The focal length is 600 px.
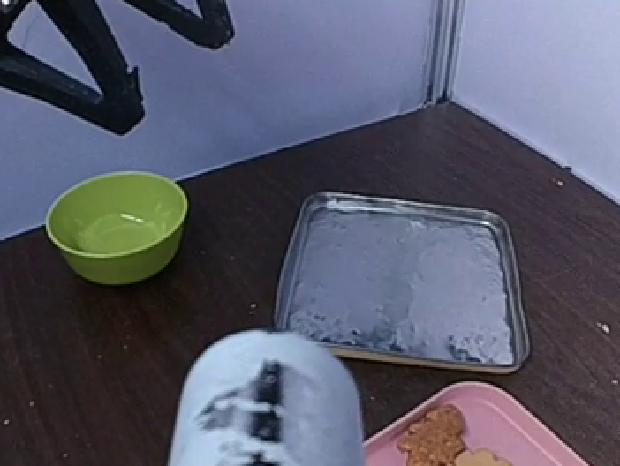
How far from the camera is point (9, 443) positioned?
1.096 feet

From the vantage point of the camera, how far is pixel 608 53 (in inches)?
22.48

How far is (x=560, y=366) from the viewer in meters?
0.409

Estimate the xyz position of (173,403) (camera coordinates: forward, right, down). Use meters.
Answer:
(0.373, -0.088, 0.111)

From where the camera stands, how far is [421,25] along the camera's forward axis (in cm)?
73.0

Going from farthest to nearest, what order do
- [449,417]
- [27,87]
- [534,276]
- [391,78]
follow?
[391,78] > [534,276] > [449,417] > [27,87]

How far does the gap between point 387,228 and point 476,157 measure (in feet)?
0.589

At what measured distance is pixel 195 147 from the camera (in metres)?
0.642

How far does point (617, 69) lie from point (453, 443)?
1.467 ft

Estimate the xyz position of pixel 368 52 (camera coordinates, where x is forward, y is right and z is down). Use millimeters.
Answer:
(705, 72, -219)

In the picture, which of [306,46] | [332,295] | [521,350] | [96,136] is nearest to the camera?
[521,350]

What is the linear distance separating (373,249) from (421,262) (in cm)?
4.1

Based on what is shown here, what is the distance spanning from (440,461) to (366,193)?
0.299m

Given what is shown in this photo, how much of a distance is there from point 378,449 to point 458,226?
248 millimetres

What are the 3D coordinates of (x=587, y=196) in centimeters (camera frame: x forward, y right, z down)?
(59.4, 29.6, -4.0)

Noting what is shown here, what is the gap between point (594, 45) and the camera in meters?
0.583

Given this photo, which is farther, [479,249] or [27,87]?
[479,249]

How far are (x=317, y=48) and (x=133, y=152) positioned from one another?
23.8 cm

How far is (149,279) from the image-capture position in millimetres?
463

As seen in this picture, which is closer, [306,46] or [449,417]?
[449,417]

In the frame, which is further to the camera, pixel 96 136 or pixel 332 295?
pixel 96 136

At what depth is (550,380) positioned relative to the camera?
39.9cm

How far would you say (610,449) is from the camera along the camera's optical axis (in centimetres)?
35.1
